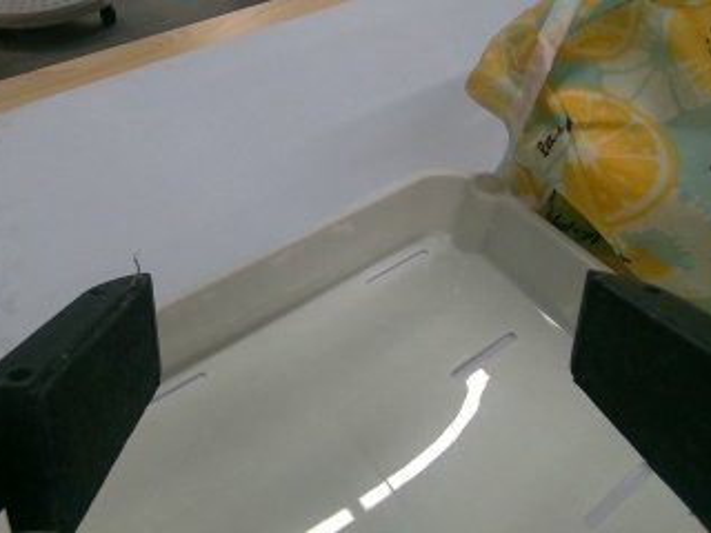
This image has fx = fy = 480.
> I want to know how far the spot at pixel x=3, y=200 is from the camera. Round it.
25 cm
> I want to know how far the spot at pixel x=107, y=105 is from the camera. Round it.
30 cm
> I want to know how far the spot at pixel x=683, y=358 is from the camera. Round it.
7 cm
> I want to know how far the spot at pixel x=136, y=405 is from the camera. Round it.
8 cm
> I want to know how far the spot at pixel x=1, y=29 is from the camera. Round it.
153 cm
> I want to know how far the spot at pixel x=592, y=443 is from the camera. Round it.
18 cm
